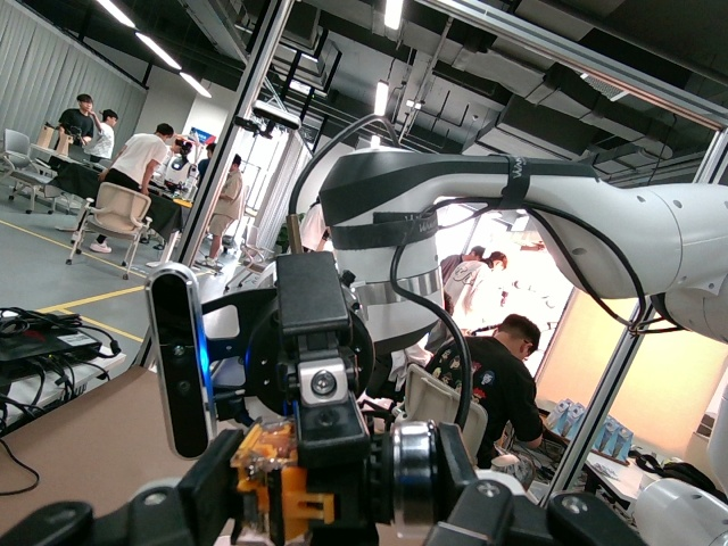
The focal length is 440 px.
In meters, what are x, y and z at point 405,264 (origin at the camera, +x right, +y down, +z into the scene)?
(0.033, -0.012, 0.391)

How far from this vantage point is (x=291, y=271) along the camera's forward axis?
190 millimetres

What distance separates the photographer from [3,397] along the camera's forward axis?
81.2cm

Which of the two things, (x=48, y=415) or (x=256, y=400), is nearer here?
(x=256, y=400)

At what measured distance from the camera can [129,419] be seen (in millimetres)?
941

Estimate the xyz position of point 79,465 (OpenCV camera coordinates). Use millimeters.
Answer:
(-499, 325, 755)

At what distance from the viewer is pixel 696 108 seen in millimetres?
1126

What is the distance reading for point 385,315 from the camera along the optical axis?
0.40 meters

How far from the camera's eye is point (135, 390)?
1.06 metres

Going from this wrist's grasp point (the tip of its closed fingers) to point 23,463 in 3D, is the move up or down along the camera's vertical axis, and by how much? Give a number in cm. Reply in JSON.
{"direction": "down", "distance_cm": 24.1}

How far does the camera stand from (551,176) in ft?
1.30

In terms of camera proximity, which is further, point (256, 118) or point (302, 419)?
point (256, 118)

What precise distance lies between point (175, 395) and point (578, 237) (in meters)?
0.37

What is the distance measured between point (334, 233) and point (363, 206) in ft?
0.13

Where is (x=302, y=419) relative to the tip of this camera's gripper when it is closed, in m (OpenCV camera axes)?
(-0.011, -0.016, -0.020)

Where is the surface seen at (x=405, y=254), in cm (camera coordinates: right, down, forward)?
(3.3, -2.1, 39.0)

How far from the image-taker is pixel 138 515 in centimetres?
10.6

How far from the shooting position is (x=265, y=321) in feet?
0.74

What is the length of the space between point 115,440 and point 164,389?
0.80 metres

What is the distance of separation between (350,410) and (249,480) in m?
0.04

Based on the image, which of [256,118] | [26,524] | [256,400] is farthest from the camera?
[256,118]

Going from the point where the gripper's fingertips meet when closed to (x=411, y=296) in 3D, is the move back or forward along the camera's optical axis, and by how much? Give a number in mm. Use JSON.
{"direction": "forward", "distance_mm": 221}

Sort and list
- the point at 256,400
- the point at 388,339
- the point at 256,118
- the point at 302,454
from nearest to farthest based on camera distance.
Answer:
the point at 302,454 → the point at 256,400 → the point at 388,339 → the point at 256,118

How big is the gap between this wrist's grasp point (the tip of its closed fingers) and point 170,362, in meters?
0.10

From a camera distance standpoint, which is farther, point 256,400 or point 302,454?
point 256,400

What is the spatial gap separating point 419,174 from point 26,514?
727 millimetres

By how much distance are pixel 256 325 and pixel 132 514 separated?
0.13m
